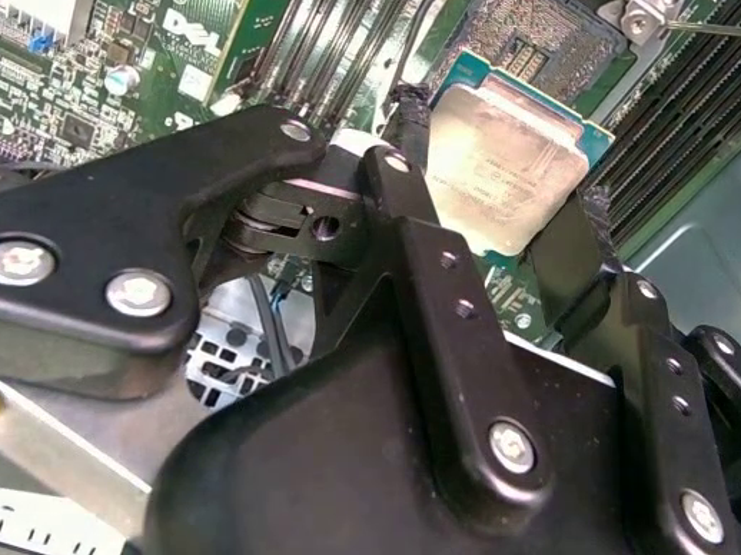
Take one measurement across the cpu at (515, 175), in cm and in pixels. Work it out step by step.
Physical size ≈ 4.1 cm
Edge pixels: (431, 123), (562, 204)
Apparent size = √((562 - 431)² + (204 - 123)²) = 154 px
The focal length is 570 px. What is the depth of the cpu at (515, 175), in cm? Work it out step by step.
Depth = focal length · physical size / apparent size = 570 · 4.1 / 154 = 15.2 cm
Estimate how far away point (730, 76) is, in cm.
19.7
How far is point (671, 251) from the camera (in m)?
0.228
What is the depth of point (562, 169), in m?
0.144
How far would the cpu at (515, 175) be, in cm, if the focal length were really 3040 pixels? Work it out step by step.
Depth = focal length · physical size / apparent size = 3040 · 4.1 / 154 = 80.9 cm
